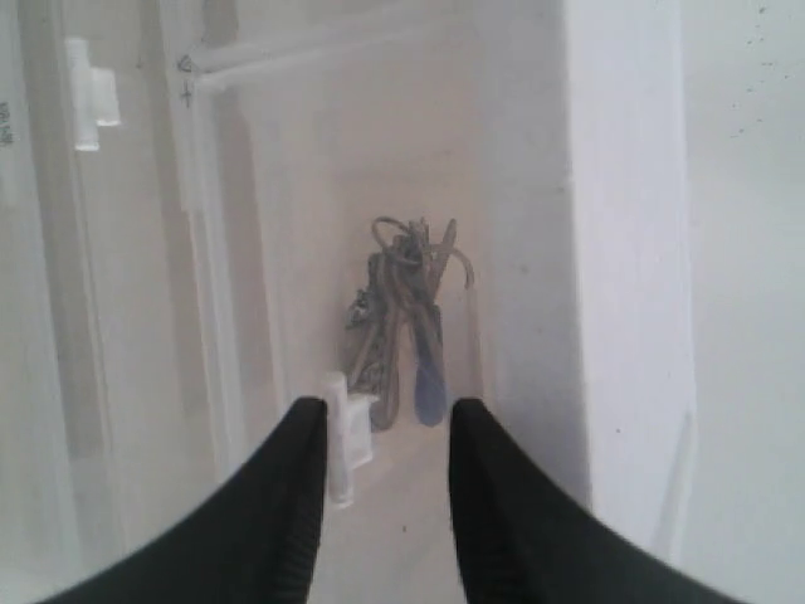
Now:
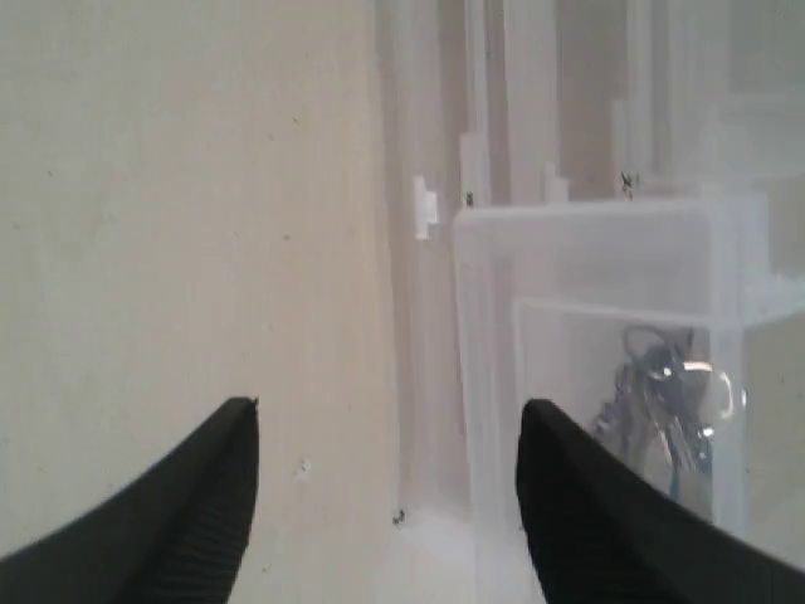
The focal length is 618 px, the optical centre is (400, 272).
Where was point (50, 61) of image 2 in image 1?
out of view
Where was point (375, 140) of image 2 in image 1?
out of view
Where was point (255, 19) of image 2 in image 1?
out of view
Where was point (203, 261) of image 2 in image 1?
out of view
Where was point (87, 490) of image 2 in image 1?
out of view
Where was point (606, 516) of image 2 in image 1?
on the gripper
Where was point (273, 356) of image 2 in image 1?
out of view
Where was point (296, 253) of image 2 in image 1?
out of view
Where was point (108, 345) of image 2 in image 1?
out of view
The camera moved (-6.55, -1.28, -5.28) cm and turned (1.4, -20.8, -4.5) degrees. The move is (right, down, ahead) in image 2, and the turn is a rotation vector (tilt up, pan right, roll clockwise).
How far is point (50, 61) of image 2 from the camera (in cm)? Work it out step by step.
Same point in image 1: out of view, so can't triangulate
Depth by eye: about 22.5 cm
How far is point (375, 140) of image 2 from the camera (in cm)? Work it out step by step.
Same point in image 1: out of view, so can't triangulate
Depth by eye: about 31.9 cm
